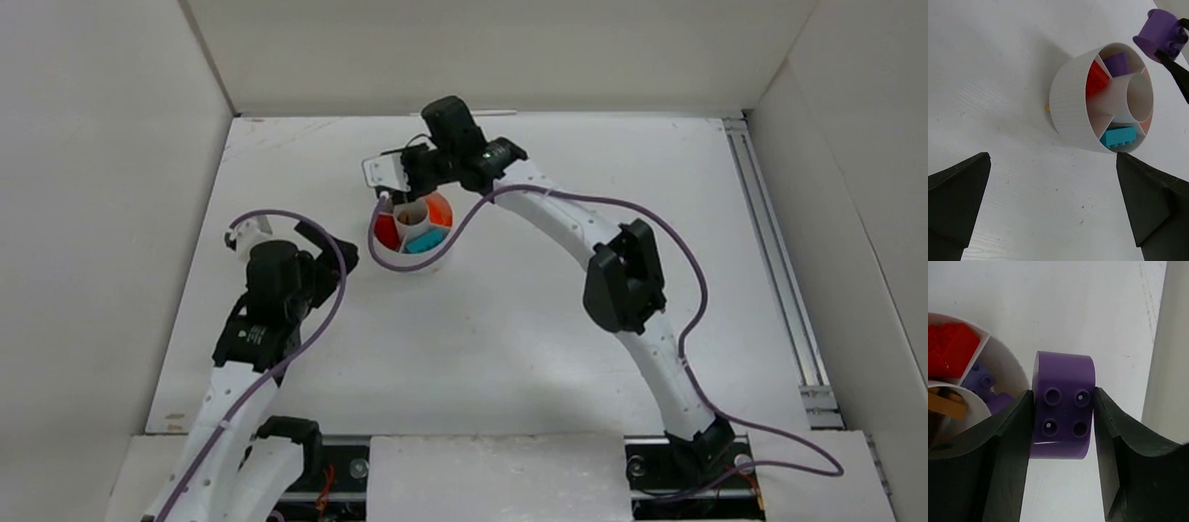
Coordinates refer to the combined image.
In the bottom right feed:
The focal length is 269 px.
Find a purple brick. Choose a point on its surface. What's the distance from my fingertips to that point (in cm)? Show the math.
Where the fingertips would meet: pixel (1063, 396), depth ≈ 14.9 cm
Purple brick: pixel (1063, 375), depth ≈ 14.4 cm
Forward = object depth − fingertip depth = 14.4 − 14.9 = -0.5 cm
Right of the fingertips ≈ 0.0 cm
Down from the fingertips ≈ -1.1 cm
Distance = √(forward² + right² + down²) = √((-0.5)² + 0.0² + (-1.1)²) = 1.2 cm
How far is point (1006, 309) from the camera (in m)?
0.294
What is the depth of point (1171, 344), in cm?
49.1
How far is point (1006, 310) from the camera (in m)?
0.294
